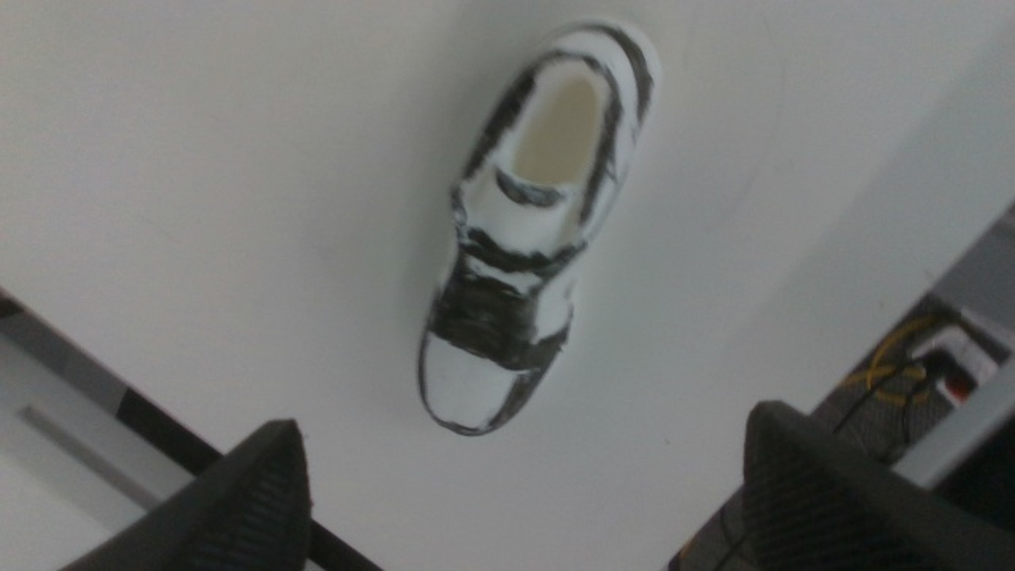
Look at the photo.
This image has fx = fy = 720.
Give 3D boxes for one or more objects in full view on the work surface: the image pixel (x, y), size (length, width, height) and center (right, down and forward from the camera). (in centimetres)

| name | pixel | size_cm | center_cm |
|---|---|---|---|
| black and white shoe | [544, 173] | [15.9, 4.8, 7.2] | [0.7, -1.3, 25.8] |

